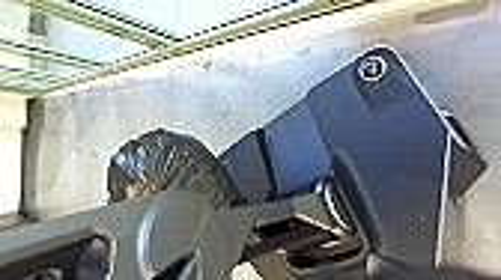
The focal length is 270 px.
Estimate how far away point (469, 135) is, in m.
0.69
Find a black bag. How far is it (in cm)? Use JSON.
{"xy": [168, 159], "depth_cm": 54.8}
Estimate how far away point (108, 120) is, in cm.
213.4
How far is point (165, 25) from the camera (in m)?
1.45
